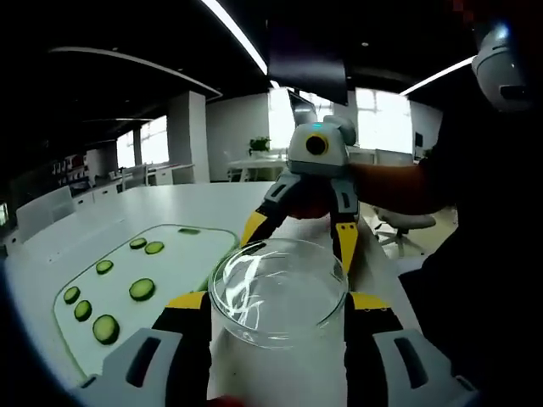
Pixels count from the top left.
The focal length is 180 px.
distance camera pixel [274, 65]
Around 23.3 inches
How far are pixel [274, 65] and pixel [354, 65] from each other?
Around 143.6 inches
Which has more distance from the camera: pixel [181, 103] or pixel [347, 131]?
Pixel [181, 103]
If you measured from the camera, how much farther would pixel [274, 86] be than pixel [226, 248]?
Around 154.0 inches
What is the depth value of pixel [354, 65]?
Around 106.8 inches
